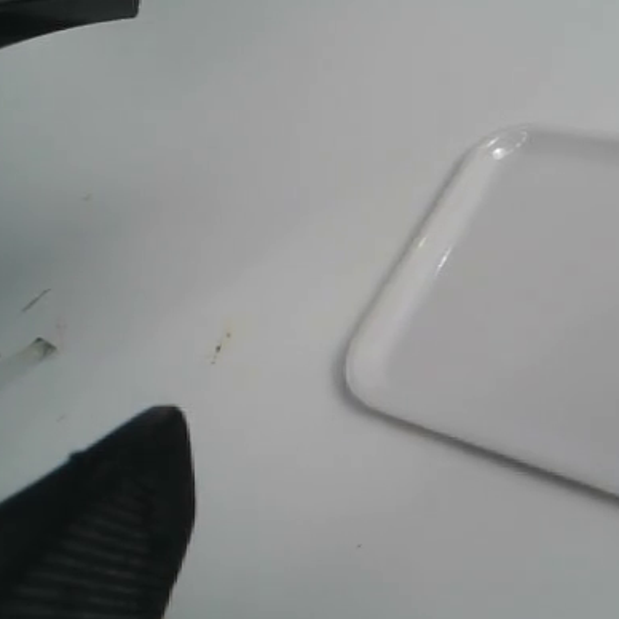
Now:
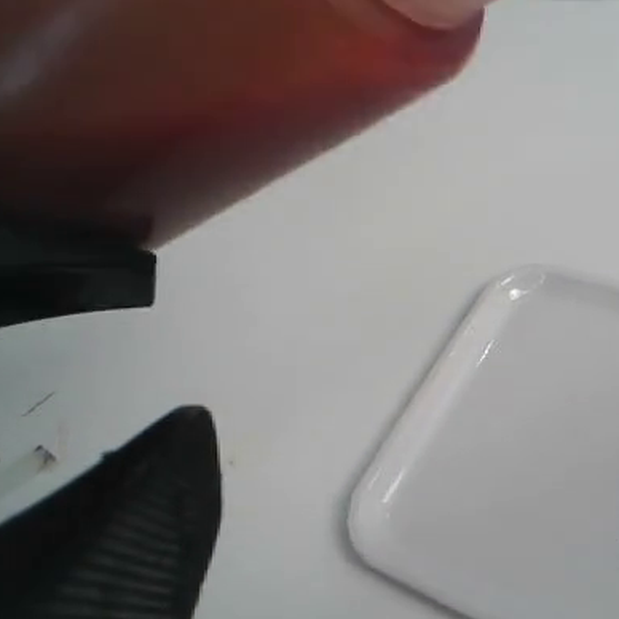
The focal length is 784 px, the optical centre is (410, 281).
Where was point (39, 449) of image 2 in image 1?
[38, 341]
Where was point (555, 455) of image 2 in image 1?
[547, 297]
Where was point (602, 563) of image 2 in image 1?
[596, 389]
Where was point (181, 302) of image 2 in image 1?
[166, 195]
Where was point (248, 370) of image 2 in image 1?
[238, 251]
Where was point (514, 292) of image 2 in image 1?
[498, 152]
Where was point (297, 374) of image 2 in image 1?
[288, 250]
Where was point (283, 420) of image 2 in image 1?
[276, 293]
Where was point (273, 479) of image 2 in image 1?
[271, 346]
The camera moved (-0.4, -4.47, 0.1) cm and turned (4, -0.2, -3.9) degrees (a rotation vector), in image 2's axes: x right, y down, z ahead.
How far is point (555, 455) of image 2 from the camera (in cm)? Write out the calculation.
In image 1: (547, 297)
Lens distortion: small
Without the rotation = (547, 297) rotated by (-4, 0.2, 3.9) degrees = (547, 361)
Shift in y = 361 - 455 = -94 px
Pixels from centre = 361 - 281 = 80 px
Depth = (focal length * move down - pixels from centre * move ahead) / shift = (784 * (-4.47) - 80 * 0.1) / (-94) = (-3504.48 - 8) / (-94) = -3512.48 / (-94) = 37.4 cm
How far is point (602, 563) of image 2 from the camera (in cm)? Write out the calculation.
In image 1: (596, 389)
Lens distortion: small
Without the rotation = (596, 389) rotated by (-4, 0.2, 3.9) degrees = (592, 458)
Shift in y = 458 - 563 = -105 px
Pixels from centre = 458 - 281 = 177 px
Depth = (focal length * move down - pixels from centre * move ahead) / shift = (784 * (-4.47) - 177 * 0.1) / (-105) = (-3504.48 - 17.7) / (-105) = -3522.18 / (-105) = 33.5 cm
